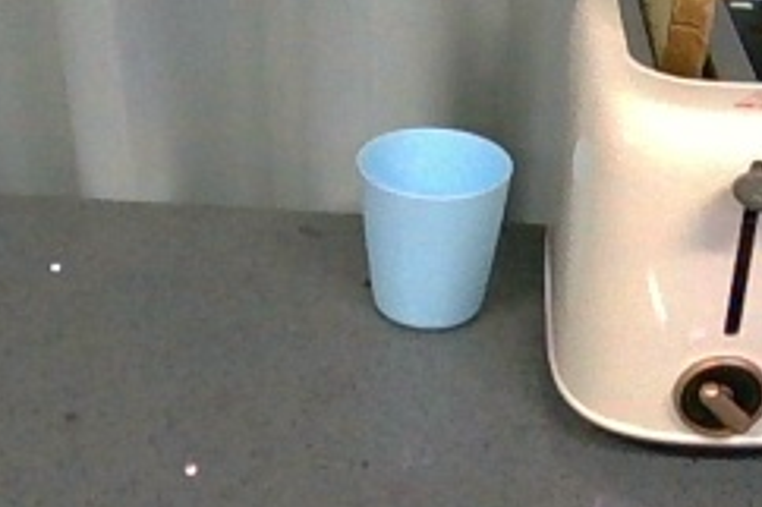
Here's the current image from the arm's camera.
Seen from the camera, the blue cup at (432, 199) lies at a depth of 58.5 centimeters.
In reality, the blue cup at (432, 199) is 6.4 centimeters wide.
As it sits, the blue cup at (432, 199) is 8.1 centimeters tall.
